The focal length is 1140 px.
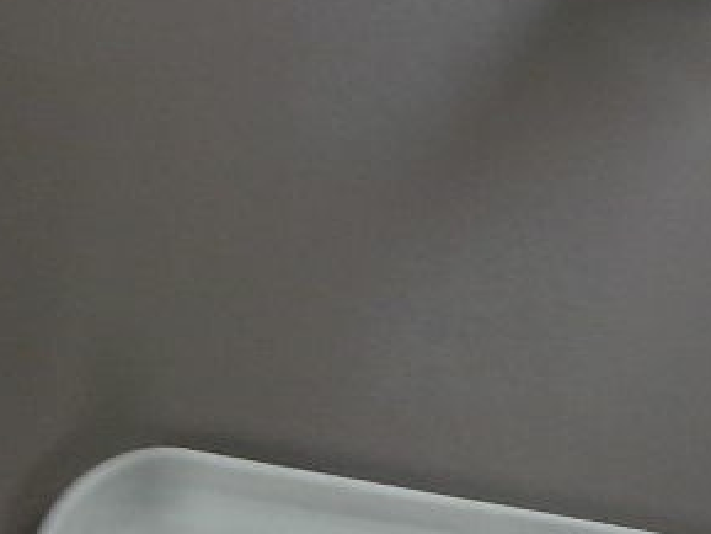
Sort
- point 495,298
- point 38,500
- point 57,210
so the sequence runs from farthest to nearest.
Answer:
point 495,298 > point 57,210 > point 38,500

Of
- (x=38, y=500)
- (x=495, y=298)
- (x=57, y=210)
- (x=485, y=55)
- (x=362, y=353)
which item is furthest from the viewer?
(x=485, y=55)

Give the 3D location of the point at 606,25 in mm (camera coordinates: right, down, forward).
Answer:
(94, -91, 428)

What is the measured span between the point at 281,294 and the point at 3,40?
110mm

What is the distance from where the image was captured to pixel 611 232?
0.40m

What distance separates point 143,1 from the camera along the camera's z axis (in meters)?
0.36

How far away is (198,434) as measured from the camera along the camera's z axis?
1.046 feet

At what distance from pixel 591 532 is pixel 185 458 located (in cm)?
12.7

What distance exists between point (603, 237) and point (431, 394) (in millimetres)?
92

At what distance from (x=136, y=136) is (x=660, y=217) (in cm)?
18.8

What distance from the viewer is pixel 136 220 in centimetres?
33.2

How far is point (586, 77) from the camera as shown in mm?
416

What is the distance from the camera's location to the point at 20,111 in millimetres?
329

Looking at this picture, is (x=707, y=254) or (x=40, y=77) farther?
(x=707, y=254)

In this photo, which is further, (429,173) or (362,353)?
(429,173)

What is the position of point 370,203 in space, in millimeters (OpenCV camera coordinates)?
(5, -20, 364)

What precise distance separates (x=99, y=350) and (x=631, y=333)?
178 millimetres

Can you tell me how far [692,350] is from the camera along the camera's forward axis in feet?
1.29

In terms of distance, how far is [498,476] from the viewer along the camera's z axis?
1.149 ft

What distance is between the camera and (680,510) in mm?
371

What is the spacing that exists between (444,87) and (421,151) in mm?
28

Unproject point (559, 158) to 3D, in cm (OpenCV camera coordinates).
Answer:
(7.2, -3.8, 39.9)
